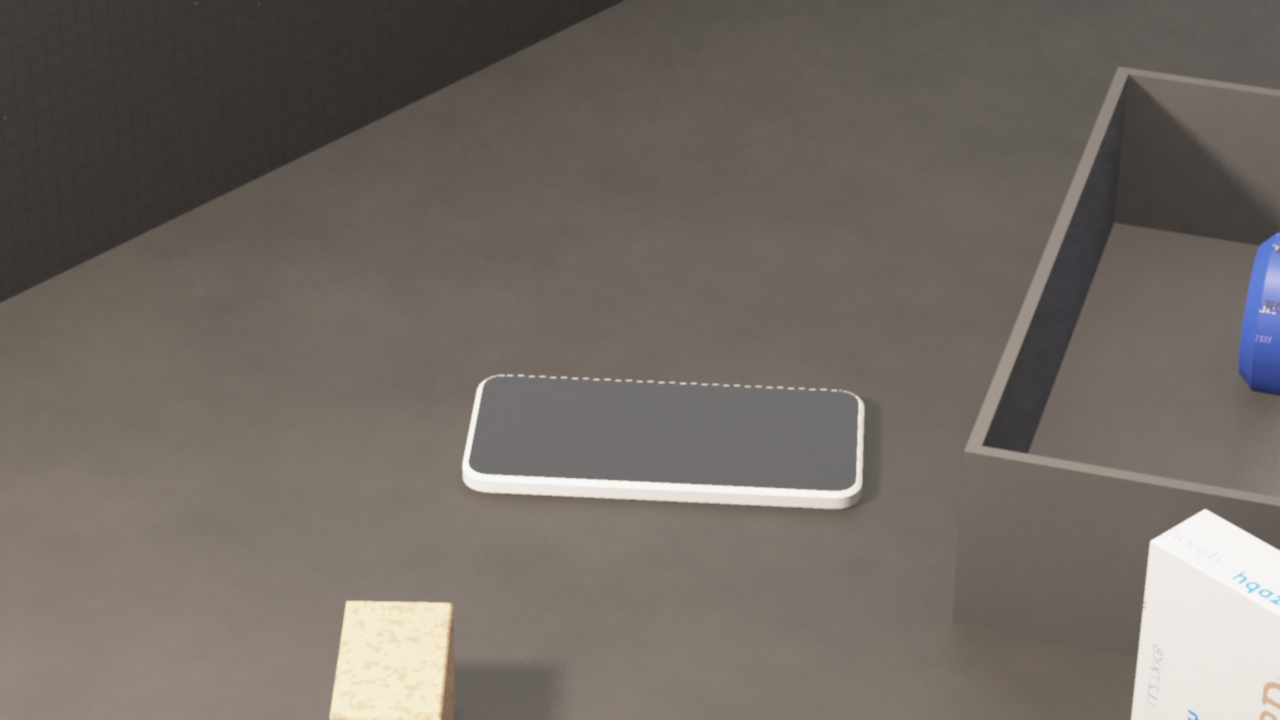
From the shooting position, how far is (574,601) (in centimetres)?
131.0

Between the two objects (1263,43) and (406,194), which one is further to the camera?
(1263,43)

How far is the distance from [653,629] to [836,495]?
0.102 meters

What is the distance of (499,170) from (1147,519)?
0.424 meters

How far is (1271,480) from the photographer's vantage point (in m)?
1.375

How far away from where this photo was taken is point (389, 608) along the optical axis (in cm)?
123.0

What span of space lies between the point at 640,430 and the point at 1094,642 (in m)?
0.206

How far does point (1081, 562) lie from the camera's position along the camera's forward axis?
127.1 centimetres

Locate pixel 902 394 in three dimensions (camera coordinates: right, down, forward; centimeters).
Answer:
(10.4, 1.4, 142.8)

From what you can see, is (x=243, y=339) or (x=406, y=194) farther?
(x=406, y=194)

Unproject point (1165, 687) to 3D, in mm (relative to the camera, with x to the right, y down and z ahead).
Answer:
(178, 111, 1220)

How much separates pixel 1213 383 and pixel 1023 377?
0.125 meters

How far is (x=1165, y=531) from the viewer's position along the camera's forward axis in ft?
4.114

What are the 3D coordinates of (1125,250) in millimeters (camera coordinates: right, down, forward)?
(205, -46, 1517)

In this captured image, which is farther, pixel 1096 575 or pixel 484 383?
pixel 484 383

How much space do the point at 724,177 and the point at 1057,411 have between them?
0.743 feet

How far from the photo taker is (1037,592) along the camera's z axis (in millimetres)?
1283

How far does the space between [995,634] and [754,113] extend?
0.395 meters

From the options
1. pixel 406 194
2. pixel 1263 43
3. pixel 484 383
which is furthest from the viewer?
pixel 1263 43

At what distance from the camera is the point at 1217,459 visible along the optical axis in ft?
4.548

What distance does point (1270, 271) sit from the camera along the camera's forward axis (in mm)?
1390

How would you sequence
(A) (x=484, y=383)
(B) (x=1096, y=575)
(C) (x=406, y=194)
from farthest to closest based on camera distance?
(C) (x=406, y=194) > (A) (x=484, y=383) > (B) (x=1096, y=575)

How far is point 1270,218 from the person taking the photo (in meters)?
1.514
